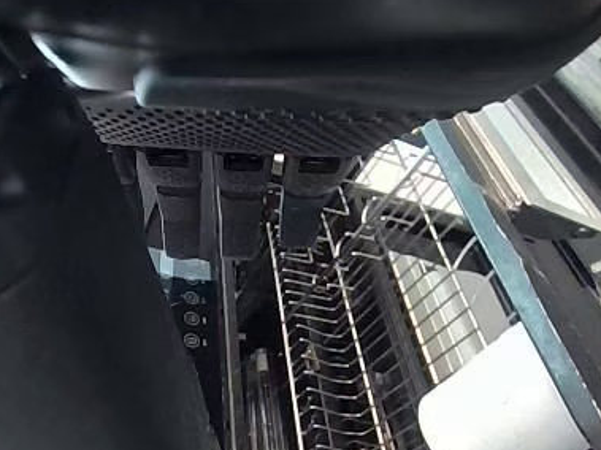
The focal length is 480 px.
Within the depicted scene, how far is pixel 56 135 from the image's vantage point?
0.049 meters

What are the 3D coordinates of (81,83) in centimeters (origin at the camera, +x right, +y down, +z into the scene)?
(-2.6, -1.7, 5.5)

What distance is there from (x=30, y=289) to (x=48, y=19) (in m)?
0.027

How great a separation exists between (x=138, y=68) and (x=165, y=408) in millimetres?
44

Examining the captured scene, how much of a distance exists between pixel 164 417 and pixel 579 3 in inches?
2.67

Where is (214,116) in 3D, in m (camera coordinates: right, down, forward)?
(-0.013, -0.017, 0.074)

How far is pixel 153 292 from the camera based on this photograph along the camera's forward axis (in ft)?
0.201

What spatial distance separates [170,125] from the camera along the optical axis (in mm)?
74

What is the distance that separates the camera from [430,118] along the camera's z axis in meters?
0.070

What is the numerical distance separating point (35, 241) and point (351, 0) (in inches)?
1.55

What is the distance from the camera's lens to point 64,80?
0.176 ft

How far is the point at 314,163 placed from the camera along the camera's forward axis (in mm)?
123

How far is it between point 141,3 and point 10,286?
0.030 meters

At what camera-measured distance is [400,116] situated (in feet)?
0.237

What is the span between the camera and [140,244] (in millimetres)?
60

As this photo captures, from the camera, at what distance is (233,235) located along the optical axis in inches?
5.91

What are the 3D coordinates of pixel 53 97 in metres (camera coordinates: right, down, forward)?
(-0.027, -0.014, 0.050)

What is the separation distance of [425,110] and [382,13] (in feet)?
0.061
